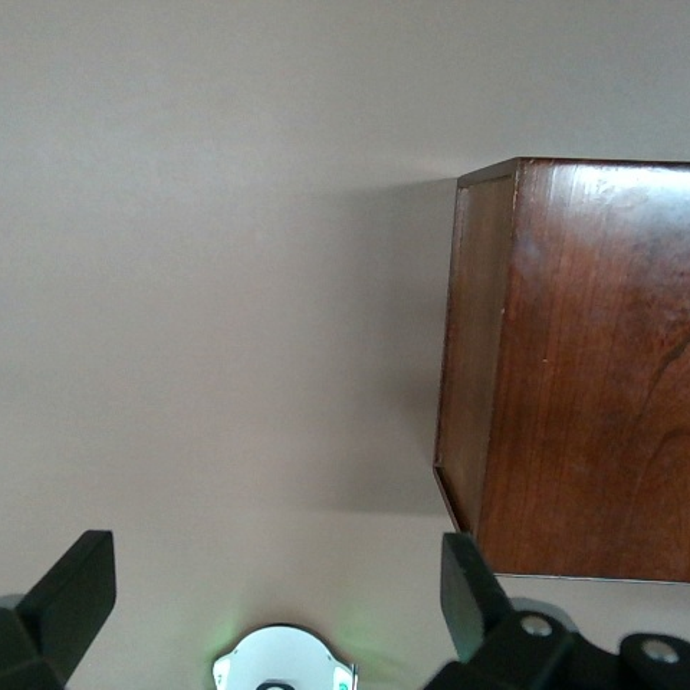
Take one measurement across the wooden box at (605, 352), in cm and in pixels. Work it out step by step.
Physical size ≈ 33.8 cm
Opposite edges: (599, 575), (612, 161)
Size in the image = √((612 − 599)² + (575 − 161)²) = 414 px
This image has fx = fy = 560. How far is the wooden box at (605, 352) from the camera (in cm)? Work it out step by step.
Depth = focal length × physical size ÷ size in the image = 560 × 33.8 ÷ 414 = 45.7 cm
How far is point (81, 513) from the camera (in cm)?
72.0
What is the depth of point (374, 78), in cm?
58.8
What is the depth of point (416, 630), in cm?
73.9
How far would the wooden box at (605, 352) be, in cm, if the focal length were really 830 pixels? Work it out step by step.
Depth = focal length × physical size ÷ size in the image = 830 × 33.8 ÷ 414 = 67.8 cm
